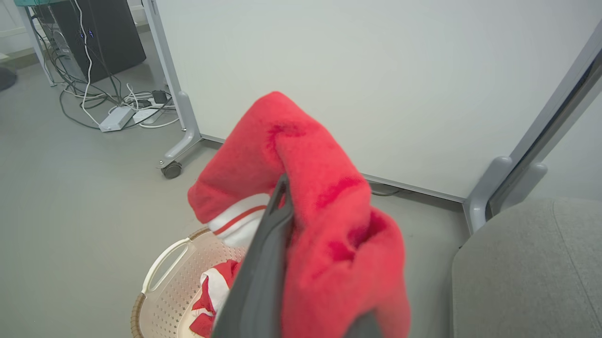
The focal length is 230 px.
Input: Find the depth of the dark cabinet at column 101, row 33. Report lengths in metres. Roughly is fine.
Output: about 1.35 meters
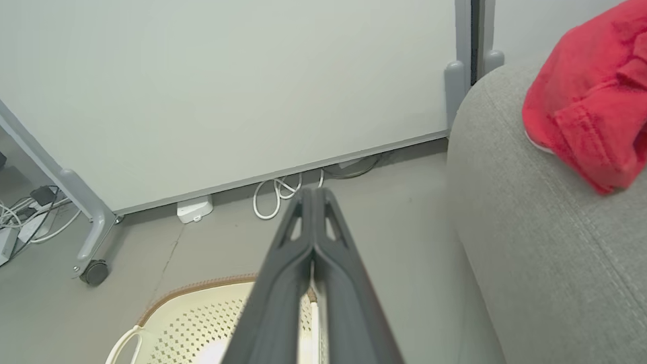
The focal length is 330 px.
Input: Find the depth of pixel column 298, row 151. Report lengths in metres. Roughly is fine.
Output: about 0.80 meters
